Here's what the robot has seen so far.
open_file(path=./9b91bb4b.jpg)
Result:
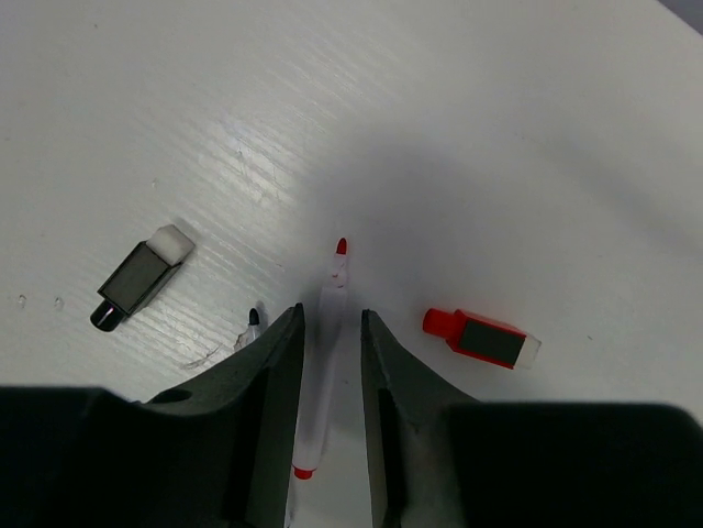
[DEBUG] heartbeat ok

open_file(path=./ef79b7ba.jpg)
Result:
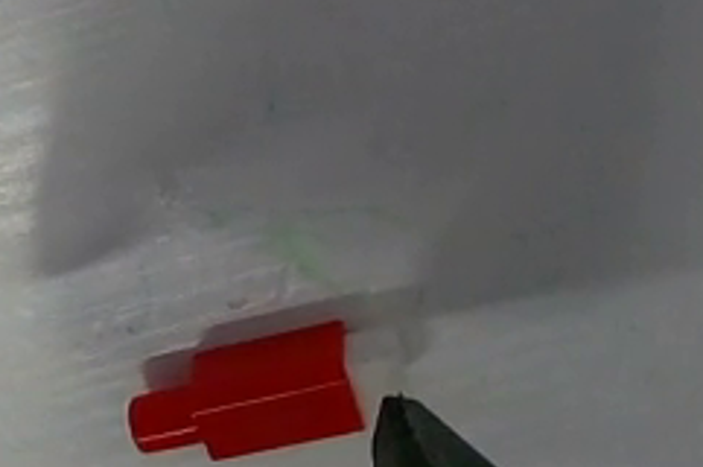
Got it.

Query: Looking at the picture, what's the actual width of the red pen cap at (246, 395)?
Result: 1.7 cm or so.
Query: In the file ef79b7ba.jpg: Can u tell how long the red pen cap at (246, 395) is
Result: It's about 3.3 cm long.
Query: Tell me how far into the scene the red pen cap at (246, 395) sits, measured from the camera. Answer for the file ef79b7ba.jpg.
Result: 16.4 cm or so.
